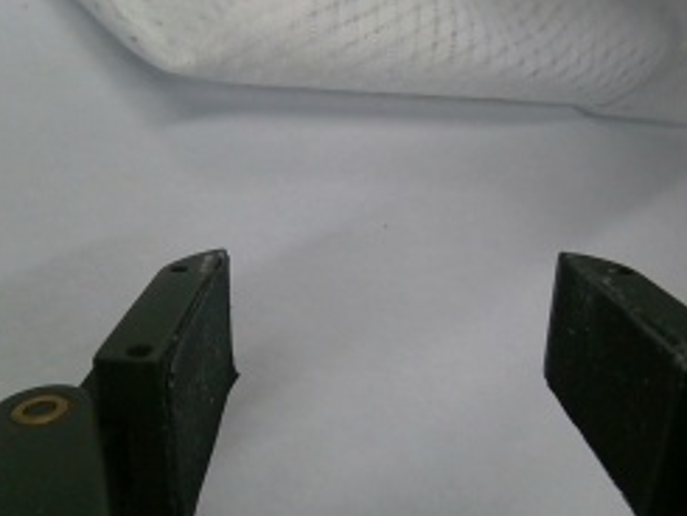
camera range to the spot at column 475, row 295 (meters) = 0.171
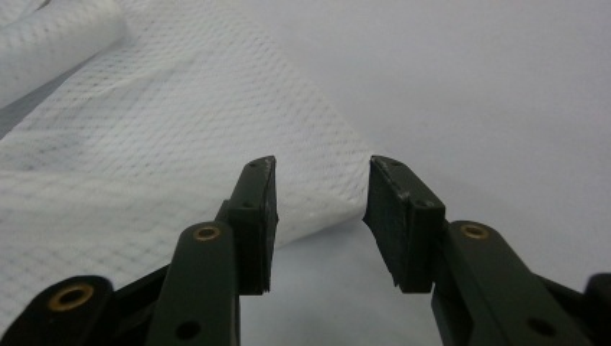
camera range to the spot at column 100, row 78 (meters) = 0.191
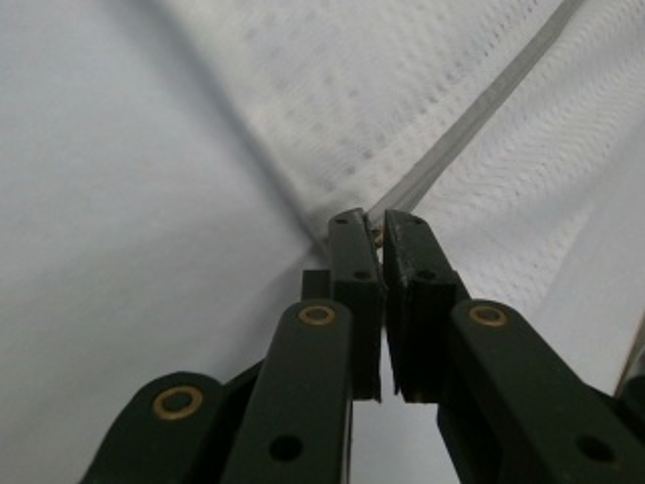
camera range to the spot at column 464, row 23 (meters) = 0.168
